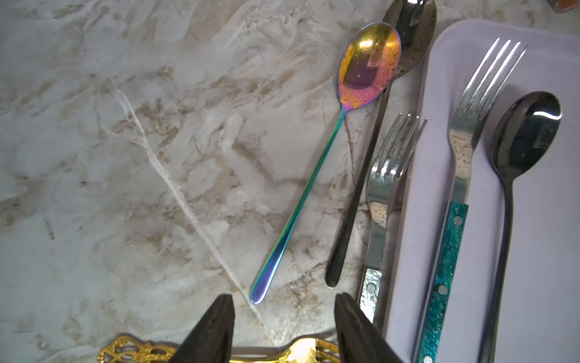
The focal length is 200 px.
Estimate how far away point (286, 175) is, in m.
0.158
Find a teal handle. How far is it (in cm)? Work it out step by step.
Pixel: (264, 277)
Endpoints: (252, 303), (343, 107)
Size in pixels = √((343 − 252)² + (303 − 107)²) = 216 px
True size ≈ 15.5 cm
Depth = focal length × true size / size in pixels = 200 × 15.5 / 216 = 14.4 cm
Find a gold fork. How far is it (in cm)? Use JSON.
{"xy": [127, 349], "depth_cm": 15.0}
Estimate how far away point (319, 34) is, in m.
0.165
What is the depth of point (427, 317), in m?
0.139
